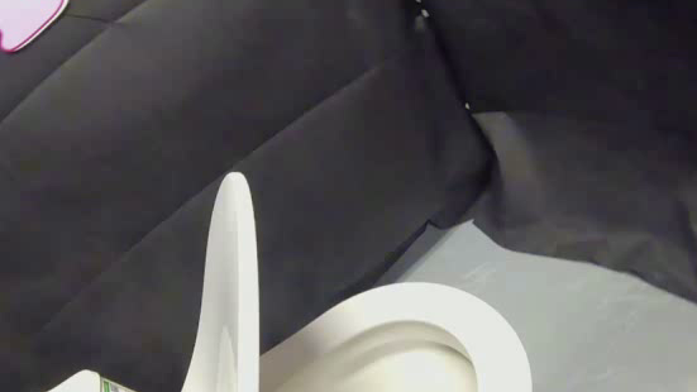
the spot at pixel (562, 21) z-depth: 0.576 m.
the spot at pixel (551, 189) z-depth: 0.972 m.
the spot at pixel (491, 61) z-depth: 0.814 m.
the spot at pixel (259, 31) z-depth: 0.730 m.
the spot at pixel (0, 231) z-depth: 0.593 m.
